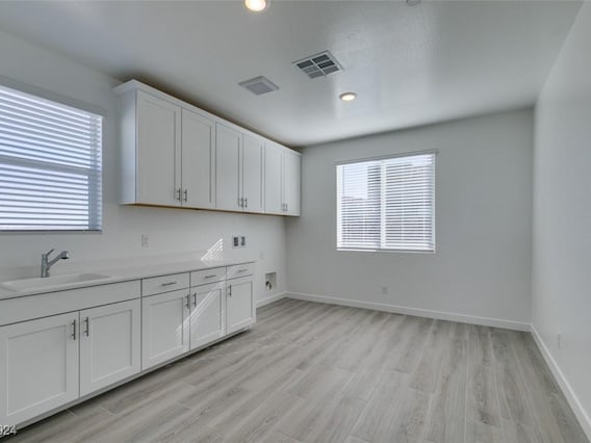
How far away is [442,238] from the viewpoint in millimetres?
4132

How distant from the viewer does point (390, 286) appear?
4.49 m

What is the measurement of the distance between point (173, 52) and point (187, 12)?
1.72 ft

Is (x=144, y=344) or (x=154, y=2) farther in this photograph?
(x=144, y=344)

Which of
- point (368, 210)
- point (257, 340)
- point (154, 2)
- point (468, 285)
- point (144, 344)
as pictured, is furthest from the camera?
point (368, 210)

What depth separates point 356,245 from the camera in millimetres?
4824

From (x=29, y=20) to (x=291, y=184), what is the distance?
3.61 metres

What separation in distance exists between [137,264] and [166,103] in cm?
164

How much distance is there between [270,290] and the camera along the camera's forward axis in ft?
16.6

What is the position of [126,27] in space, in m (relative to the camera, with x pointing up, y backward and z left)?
(1.41, -2.13, 1.23)

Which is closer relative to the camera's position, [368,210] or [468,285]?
[468,285]

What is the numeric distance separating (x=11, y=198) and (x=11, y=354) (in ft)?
3.81

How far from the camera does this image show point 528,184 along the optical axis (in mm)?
3664

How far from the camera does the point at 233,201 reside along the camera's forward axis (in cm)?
378

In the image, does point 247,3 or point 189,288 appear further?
point 189,288

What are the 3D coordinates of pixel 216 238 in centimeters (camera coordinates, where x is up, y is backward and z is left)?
(-23, -401, 107)

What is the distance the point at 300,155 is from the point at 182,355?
370 centimetres

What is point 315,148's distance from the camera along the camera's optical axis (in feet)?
17.2

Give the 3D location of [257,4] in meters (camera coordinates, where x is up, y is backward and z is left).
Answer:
(1.40, -1.90, 0.25)

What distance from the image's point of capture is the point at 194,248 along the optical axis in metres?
3.66

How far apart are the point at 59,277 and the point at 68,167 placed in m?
0.93

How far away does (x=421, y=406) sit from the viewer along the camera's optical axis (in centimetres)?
216

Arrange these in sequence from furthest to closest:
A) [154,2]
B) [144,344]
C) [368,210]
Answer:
[368,210]
[144,344]
[154,2]
